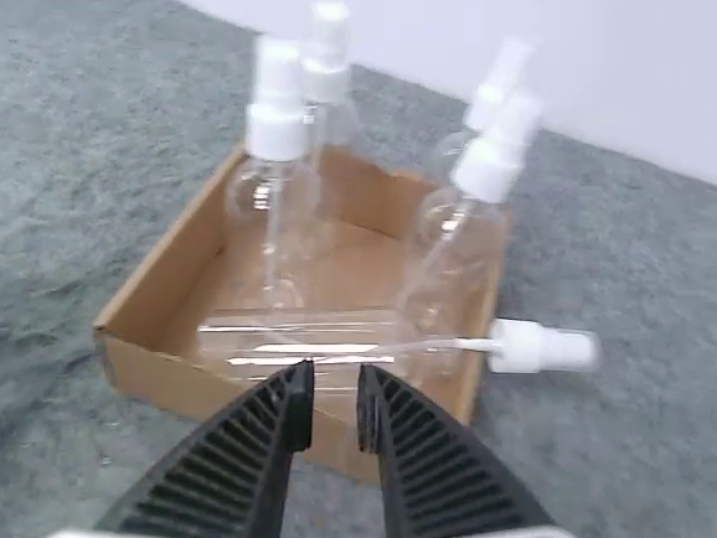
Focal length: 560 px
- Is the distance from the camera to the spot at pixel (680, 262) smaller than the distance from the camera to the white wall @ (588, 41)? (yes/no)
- Yes.
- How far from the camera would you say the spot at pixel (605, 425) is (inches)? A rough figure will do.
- 13in.
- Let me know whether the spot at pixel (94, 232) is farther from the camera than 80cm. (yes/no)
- No.
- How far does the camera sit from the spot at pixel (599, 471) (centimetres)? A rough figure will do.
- 31cm.
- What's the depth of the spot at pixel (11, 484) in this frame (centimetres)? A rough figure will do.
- 26cm.
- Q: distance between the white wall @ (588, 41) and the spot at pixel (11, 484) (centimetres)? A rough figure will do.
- 52cm.
